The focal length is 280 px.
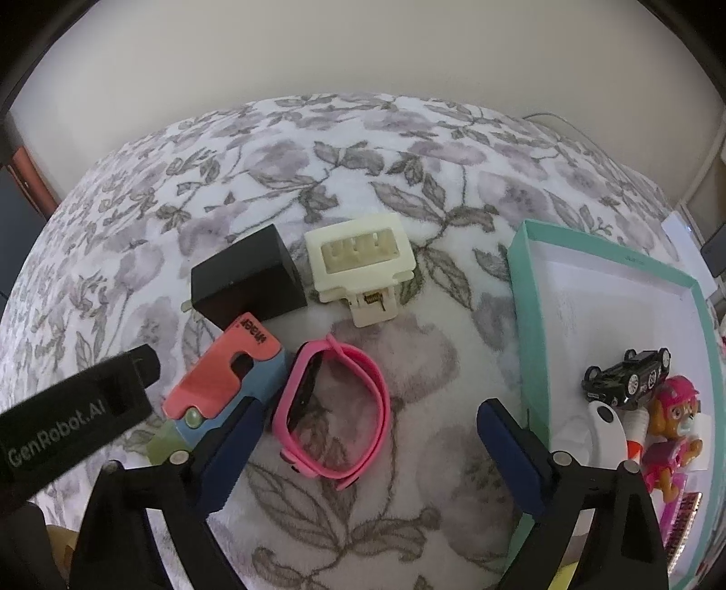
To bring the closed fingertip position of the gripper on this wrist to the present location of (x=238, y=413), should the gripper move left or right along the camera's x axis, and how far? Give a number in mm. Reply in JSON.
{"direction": "left", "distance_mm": 49}

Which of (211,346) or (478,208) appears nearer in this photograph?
(211,346)

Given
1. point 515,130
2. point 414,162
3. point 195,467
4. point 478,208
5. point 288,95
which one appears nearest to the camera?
point 195,467

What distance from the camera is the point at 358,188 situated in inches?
7.51

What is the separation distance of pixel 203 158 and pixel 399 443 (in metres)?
0.34

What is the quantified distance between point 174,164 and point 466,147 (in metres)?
0.34

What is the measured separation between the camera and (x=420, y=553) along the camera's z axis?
0.10 m

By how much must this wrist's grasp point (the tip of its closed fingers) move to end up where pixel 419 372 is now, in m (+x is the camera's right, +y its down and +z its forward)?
(0.024, -0.011, 0.004)

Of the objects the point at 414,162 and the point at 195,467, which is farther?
the point at 414,162

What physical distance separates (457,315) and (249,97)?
18.78 inches

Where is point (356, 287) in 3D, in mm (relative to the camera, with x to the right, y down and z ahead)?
(-6, -15, 129)

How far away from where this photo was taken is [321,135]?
232 mm

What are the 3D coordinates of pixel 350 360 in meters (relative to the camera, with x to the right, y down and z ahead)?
(-0.008, 0.018, 0.122)

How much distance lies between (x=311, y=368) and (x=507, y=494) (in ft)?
0.37

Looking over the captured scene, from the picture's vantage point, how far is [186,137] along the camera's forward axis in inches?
11.20

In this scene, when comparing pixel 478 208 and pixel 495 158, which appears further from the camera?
pixel 495 158

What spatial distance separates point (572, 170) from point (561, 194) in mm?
72

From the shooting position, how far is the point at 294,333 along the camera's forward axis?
0.14 metres

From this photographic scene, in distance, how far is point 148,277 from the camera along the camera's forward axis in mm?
168

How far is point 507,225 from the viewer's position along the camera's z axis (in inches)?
6.83

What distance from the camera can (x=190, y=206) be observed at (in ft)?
0.64

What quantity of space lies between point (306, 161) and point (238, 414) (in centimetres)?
21.1

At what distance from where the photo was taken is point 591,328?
135 mm

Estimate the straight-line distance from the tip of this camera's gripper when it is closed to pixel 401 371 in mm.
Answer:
20

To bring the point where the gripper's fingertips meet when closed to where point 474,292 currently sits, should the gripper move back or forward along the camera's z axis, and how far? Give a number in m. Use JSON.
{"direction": "forward", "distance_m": 0.022}

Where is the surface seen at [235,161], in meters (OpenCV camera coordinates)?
(-0.133, -0.159, 0.224)

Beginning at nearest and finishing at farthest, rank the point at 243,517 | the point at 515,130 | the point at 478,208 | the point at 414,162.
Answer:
the point at 243,517
the point at 478,208
the point at 414,162
the point at 515,130
